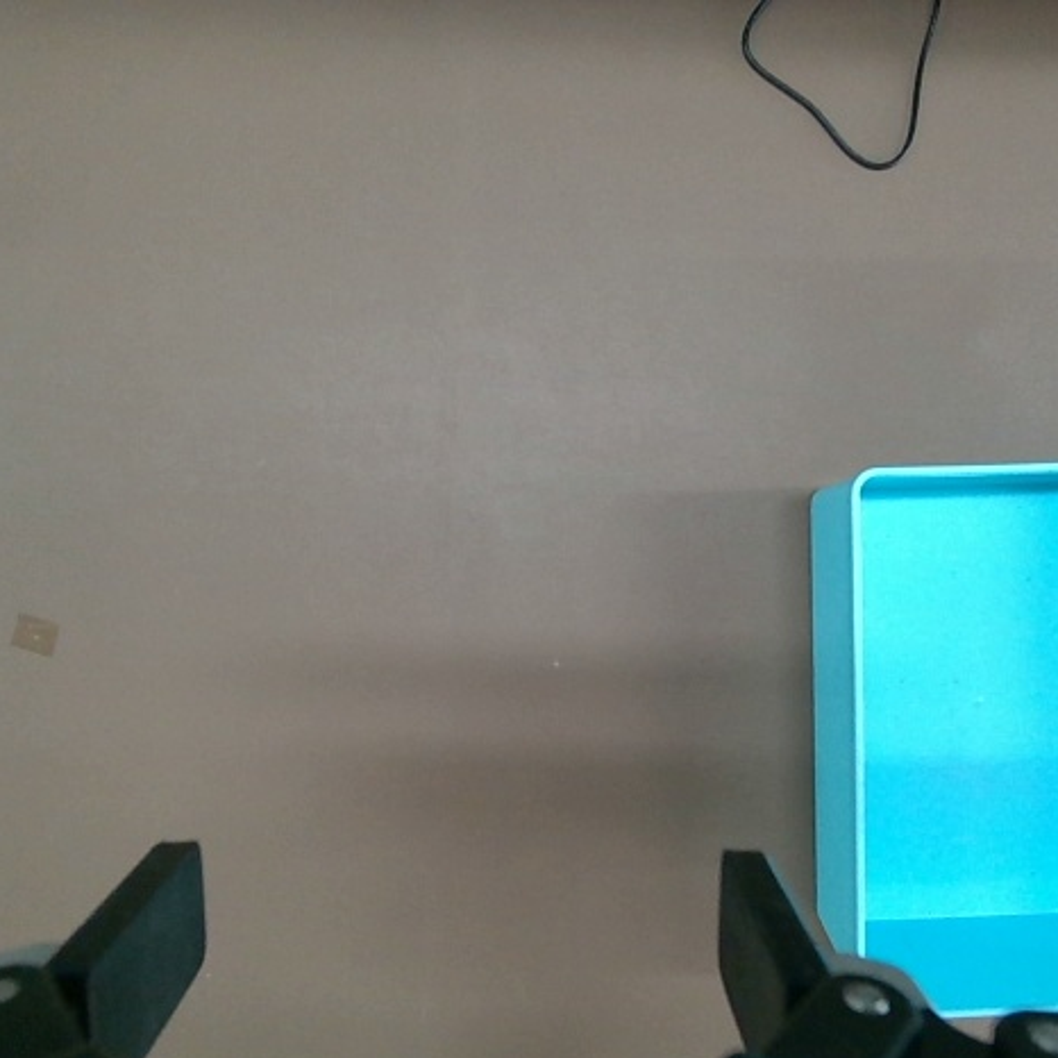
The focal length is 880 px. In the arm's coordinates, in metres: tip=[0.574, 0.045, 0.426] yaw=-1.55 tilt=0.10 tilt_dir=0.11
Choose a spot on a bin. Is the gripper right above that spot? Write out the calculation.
Bin: at (834, 704)
Spot straight below the gripper: (511, 624)
Error right in the picture ≈ 0.201 m
Error up in the picture ≈ -0.049 m
Picture right, in the arm's axes = (cos(yaw), sin(yaw)) = (cos(-1.55), sin(-1.55)) = (0.021, -1.000)
Picture up, in the arm's axes = (-sin(yaw), cos(yaw)) = (1.000, 0.021)
Move = error right × picture right + error up × picture up = 0.201 × (0.021, -1.000) + (-0.049) × (1.000, 0.021) = (-0.045, -0.202) m
New position = tip + move = (0.574, 0.045) + (-0.045, -0.202) = (0.529, -0.157) m
Length of the move = √((-0.045)² + (-0.202)²) = 0.207 m
Lined up (within 0.02 m)? 0.207 ≥ 0.02, so no
